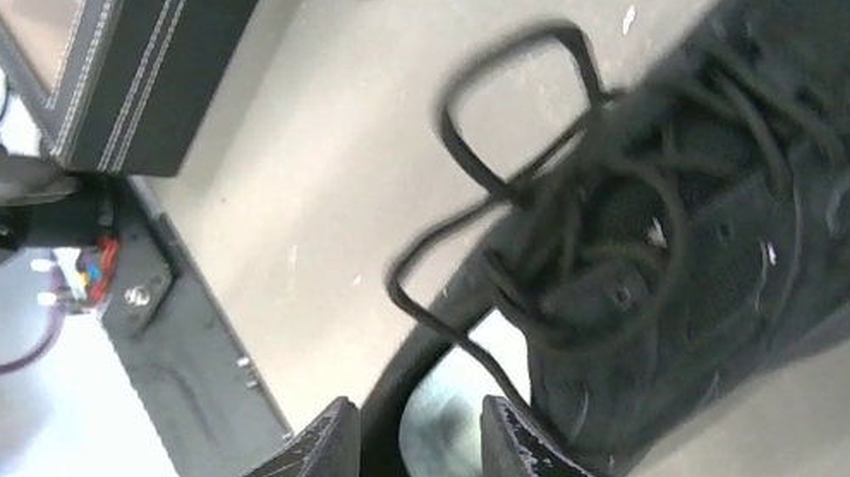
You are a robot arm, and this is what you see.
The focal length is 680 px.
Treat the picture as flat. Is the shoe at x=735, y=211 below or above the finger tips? above
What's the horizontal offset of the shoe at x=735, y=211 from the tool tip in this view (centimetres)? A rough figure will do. right 8 centimetres
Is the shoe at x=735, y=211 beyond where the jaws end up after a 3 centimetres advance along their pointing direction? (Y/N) Y
